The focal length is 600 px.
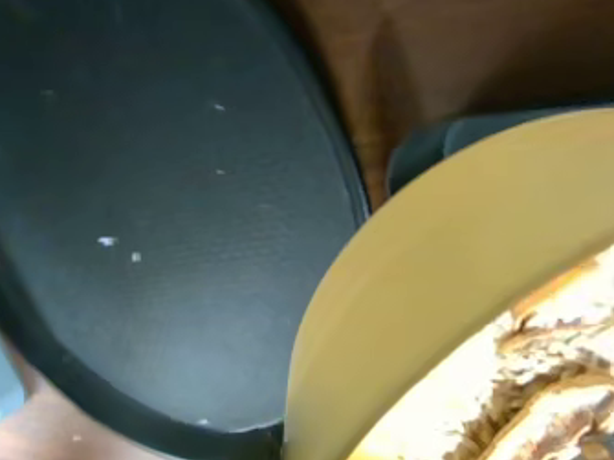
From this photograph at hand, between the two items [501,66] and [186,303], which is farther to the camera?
[186,303]

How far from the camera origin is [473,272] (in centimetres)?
7.2

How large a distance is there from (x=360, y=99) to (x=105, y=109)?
0.508 ft

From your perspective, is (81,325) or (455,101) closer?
(455,101)

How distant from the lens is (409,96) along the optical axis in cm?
24.9

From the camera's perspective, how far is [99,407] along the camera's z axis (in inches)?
17.89

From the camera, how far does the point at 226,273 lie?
1.116 feet

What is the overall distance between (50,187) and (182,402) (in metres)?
0.173

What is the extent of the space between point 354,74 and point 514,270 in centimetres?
20.3

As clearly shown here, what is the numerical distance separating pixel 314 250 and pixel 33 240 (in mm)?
232

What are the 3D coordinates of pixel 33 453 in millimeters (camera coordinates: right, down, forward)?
(-275, 225, 580)

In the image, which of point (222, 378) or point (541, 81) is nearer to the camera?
point (541, 81)

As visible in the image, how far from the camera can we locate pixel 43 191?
39.0cm

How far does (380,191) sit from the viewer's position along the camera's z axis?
27.2 cm

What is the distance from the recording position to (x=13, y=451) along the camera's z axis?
0.604 meters

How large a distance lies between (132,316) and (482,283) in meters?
0.364

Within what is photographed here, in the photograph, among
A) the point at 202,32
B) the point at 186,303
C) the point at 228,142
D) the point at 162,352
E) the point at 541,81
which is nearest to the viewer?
the point at 541,81

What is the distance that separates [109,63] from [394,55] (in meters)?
0.159

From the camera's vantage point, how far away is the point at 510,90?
0.754 feet

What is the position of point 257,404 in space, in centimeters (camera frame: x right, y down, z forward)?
(-3.2, 11.1, 37.5)

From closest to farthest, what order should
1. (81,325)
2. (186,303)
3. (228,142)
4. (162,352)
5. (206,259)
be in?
1. (228,142)
2. (206,259)
3. (186,303)
4. (162,352)
5. (81,325)

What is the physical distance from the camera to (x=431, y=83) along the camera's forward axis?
0.795ft

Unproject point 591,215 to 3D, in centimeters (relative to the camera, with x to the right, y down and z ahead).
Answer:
(3.1, -0.2, 6.6)
